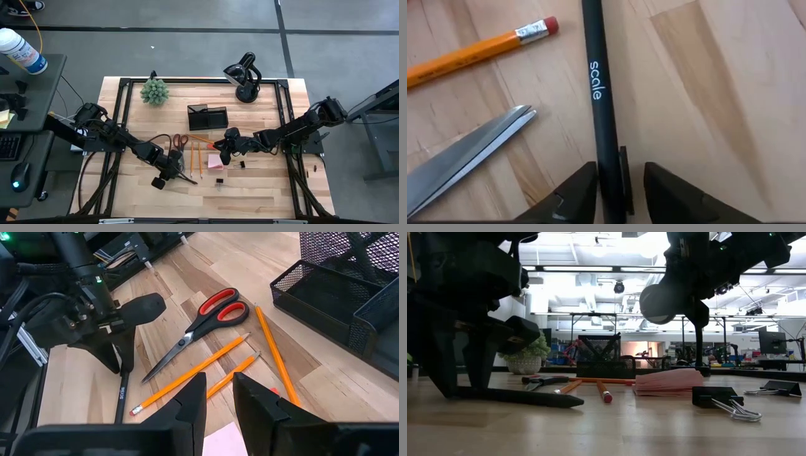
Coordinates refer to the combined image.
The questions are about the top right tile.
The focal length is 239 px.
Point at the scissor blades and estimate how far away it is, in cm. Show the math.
Pixel: (454, 161)
Edge pixels: (443, 150), (461, 178)
Size in pixels = √((461 - 443)² + (178 - 150)²) = 33 px
True size ≈ 1.4 cm
Distance = focal length · true size / size in pixels = 239 · 1.4 / 33 = 10.1 cm
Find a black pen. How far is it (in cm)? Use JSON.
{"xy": [601, 109], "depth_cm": 10.2}
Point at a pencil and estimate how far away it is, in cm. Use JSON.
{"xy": [463, 54], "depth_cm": 10.2}
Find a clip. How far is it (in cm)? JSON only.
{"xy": [626, 181], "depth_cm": 10.4}
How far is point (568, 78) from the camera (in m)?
0.110
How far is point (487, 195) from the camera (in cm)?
10.0
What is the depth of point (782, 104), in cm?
12.0
